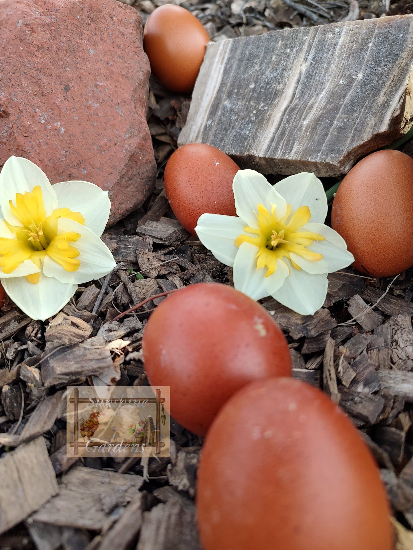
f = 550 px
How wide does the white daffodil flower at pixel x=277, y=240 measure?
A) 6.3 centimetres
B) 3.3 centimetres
A) 6.3 centimetres
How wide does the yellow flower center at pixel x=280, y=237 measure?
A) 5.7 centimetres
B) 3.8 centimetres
B) 3.8 centimetres
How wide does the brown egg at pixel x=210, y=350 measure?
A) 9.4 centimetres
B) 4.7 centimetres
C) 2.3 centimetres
B) 4.7 centimetres
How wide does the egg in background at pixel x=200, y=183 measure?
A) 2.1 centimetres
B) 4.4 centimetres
B) 4.4 centimetres
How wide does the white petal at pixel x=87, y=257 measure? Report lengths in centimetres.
2.6 centimetres
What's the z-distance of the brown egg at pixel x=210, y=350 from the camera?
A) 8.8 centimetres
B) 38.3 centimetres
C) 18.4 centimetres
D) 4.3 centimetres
C) 18.4 centimetres
